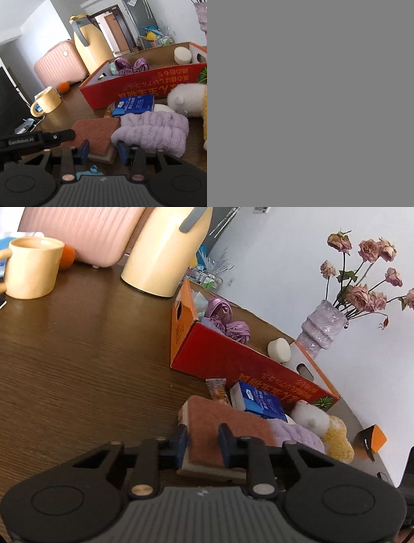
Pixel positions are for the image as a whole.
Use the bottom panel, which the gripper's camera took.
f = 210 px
- what's the real distance the spot at (249, 302) to the snack packet at (219, 391)
Give it in centimeters.
- It comes to 143.1cm.
- What's the as-the-crow-flies distance from the brown scouring sponge at (206, 424) to the yellow thermos jug at (166, 248) in centimeters?
- roughly 36.2cm
- Estimate the distance that separates the pink case at (85, 223) and the spot at (137, 485). Give it in centimeters.
- About 48.8cm, straight-line.
- Please report how much more distance separates the camera from the yellow thermos jug at (166, 248) than from the snack packet at (219, 391). Give it in centimeters.
- Looks like 10.3cm.
- Range to the brown scouring sponge at (206, 424) in centimeters?
- Around 16.0cm.
